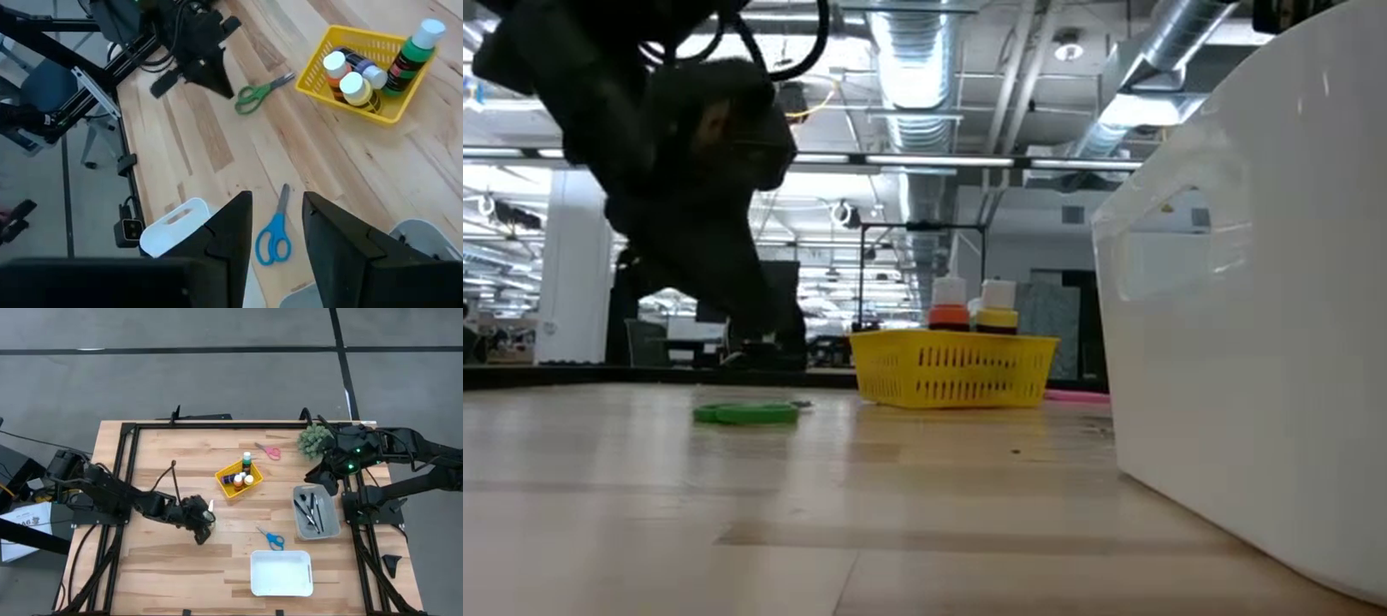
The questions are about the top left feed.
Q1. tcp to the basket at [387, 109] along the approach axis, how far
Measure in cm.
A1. About 29.3 cm

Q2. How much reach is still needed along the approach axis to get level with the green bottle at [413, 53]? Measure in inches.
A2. About 10.0 in

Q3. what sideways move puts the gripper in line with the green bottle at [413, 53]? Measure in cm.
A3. Right by 18.0 cm

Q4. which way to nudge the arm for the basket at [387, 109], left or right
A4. Right

